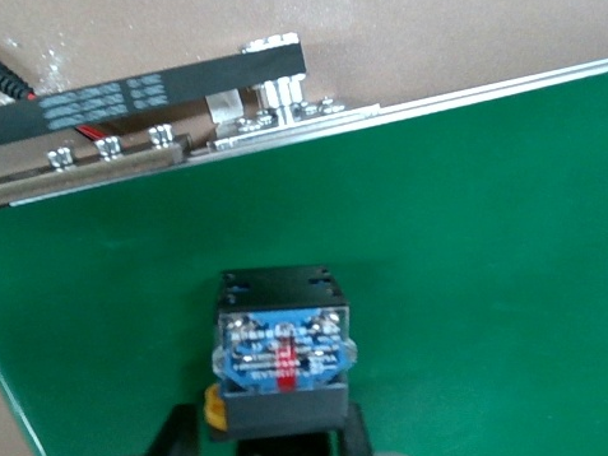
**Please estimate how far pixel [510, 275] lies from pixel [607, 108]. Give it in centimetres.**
roughly 5.6 cm

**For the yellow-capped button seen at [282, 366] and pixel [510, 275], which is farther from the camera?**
pixel [510, 275]

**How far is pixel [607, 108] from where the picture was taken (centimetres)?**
roughly 14.3 cm

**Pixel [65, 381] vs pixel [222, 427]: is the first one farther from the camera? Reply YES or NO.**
YES

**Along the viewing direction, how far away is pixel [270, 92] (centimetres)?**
roughly 16.0 cm

